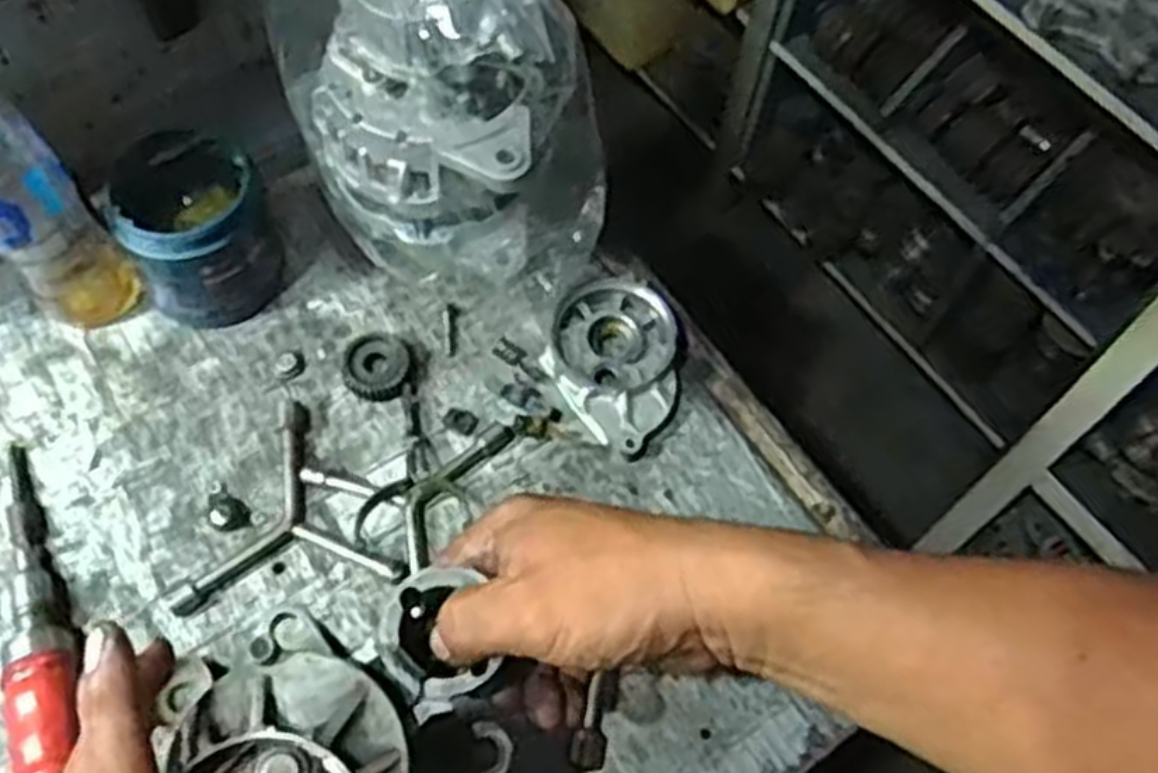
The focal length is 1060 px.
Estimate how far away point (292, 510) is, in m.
0.621
